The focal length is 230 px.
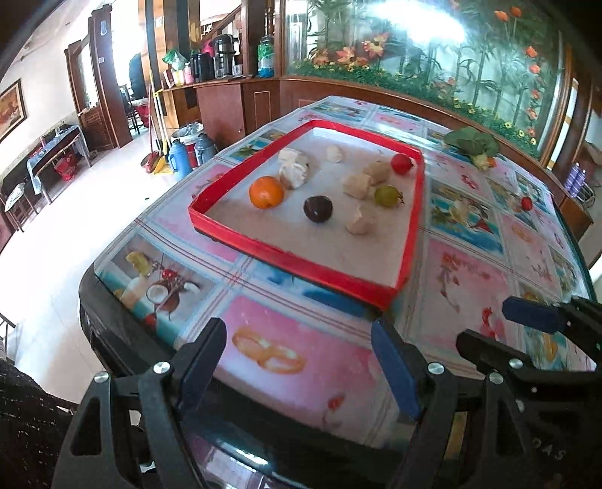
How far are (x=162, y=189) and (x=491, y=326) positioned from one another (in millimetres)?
1994

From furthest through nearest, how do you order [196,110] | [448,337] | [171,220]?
1. [196,110]
2. [171,220]
3. [448,337]

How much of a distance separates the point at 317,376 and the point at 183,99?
7.420 ft

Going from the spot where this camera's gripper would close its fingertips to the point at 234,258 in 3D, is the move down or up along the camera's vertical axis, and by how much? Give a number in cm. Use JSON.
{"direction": "up", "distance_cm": 3.6}

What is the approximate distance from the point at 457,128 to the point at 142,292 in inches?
58.28

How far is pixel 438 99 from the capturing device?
34.79 inches

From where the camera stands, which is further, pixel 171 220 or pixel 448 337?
pixel 171 220

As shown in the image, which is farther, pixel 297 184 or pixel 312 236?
pixel 297 184

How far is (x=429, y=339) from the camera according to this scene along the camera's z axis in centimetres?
15.4

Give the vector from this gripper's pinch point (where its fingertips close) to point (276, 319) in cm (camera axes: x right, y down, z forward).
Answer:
(-1.5, 0.9, 3.4)

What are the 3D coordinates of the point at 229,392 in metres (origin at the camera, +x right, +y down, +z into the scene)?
(-0.044, 0.086, 0.126)

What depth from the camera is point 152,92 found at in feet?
4.131

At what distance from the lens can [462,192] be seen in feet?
0.962

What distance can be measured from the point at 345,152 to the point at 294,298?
262 mm

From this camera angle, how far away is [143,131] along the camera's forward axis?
2699 millimetres

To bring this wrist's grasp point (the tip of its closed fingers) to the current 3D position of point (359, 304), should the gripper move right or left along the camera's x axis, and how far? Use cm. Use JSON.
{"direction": "right", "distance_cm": 4.8}

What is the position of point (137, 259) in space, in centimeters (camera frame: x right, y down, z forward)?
(-16.1, 0.1, 19.1)

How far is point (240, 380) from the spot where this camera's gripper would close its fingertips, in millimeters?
59

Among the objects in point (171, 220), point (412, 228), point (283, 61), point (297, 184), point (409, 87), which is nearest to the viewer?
point (412, 228)

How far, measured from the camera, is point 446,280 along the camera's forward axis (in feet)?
0.624

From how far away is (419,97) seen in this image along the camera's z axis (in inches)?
36.51

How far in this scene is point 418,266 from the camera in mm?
200

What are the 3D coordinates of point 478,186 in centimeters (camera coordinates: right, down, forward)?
(33.7, -13.6, 31.7)

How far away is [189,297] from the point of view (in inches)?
6.81

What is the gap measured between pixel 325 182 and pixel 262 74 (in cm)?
138.3

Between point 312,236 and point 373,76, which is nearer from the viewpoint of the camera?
point 312,236

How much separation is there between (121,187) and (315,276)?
7.782ft
